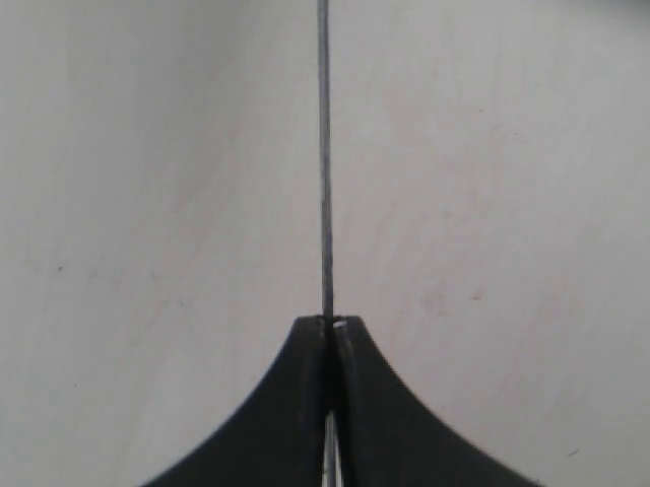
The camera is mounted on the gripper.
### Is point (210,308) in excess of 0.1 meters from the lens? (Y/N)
Y

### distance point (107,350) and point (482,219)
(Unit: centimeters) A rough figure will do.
Looks like 17 centimeters.

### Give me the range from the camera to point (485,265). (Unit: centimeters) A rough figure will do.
That's 17 centimeters.

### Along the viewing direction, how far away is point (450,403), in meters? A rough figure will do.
Depth: 0.19 meters.

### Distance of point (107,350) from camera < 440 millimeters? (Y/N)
Y

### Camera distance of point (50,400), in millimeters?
Point (50,400) sits about 244 millimeters away.

